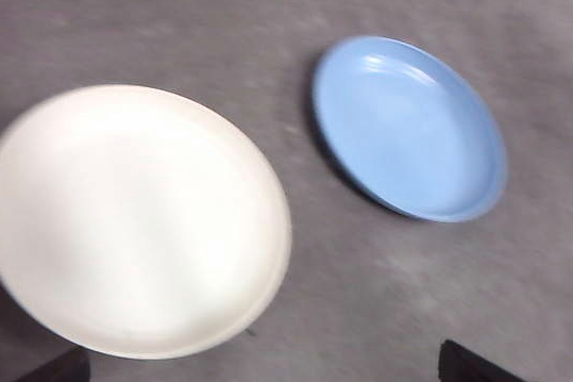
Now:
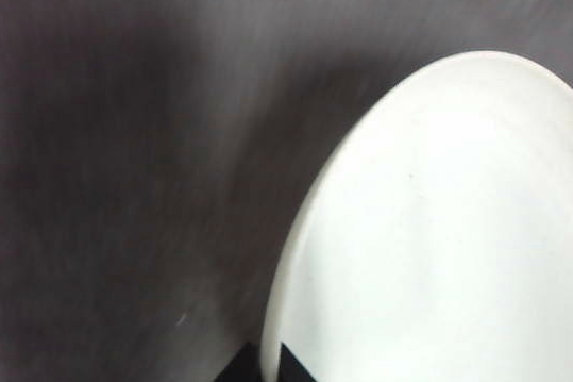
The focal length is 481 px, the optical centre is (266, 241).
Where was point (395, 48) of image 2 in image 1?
[99, 59]
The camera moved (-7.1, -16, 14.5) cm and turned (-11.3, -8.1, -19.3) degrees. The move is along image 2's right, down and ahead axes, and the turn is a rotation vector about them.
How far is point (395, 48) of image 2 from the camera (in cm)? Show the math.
In image 1: (99, 59)
Lens distortion: small
Corrected for the turn = (99, 59) rotated by (11.3, 8.1, 19.3) degrees = (247, -90)
Shift in x = 247 - 395 = -148 px
Pixels from centre = 247 - 266 = -19 px
Depth = (focal length * move right - pixels from centre * move ahead) / shift = (481 * (-7.1) - (-19) * 14.5) / (-148) = (-3415.1 - (-275.5)) / (-148) = -3139.6 / (-148) = 21.2 cm
